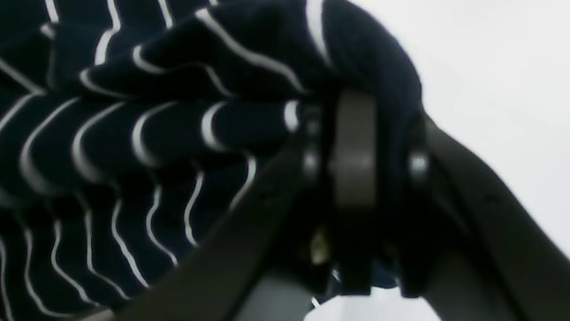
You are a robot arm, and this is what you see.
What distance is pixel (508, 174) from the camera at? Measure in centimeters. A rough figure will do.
That's 28 cm.
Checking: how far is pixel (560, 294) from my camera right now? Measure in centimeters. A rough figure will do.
Depth: 6 cm.
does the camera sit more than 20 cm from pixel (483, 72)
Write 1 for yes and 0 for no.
1
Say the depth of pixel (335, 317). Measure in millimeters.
About 303 mm.
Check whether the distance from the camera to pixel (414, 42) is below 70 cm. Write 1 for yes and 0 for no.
1
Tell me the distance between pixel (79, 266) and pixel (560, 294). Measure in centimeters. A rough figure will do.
Around 21 cm, point to point.
